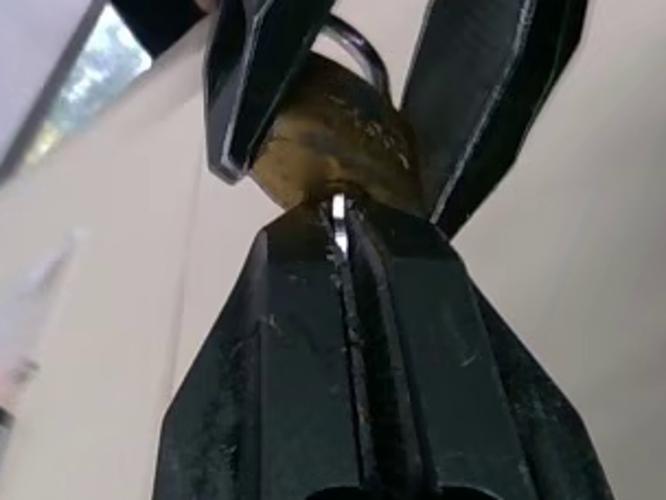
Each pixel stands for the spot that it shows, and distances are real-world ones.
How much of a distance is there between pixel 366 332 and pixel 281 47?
3.9 centimetres

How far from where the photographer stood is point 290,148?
0.103 meters

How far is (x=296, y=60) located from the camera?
0.101 m

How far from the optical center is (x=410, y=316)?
0.072m

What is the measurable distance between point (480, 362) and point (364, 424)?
0.40 inches

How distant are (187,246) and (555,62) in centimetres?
34.7

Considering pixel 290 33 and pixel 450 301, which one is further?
pixel 290 33

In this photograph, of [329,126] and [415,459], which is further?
[329,126]

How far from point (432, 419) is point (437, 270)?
1.6 cm

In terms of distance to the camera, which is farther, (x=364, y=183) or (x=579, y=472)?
(x=364, y=183)

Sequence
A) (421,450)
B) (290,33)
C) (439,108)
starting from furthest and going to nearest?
(439,108) > (290,33) > (421,450)

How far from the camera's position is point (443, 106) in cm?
12.2

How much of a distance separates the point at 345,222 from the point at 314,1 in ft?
0.090

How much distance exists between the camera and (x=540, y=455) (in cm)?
6.7

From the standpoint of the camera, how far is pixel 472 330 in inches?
2.83

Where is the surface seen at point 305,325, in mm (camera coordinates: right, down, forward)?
(-2, 6, 72)

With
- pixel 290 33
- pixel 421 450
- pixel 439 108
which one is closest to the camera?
pixel 421 450

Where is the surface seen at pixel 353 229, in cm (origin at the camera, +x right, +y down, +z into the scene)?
(0.2, -0.2, 8.8)

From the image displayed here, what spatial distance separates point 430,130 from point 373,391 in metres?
0.059

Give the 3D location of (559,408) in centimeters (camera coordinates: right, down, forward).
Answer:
(1.7, 1.2, 7.0)

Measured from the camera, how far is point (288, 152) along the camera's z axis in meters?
0.103

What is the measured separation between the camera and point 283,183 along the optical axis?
10.4cm

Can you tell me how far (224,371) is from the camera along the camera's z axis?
70 mm
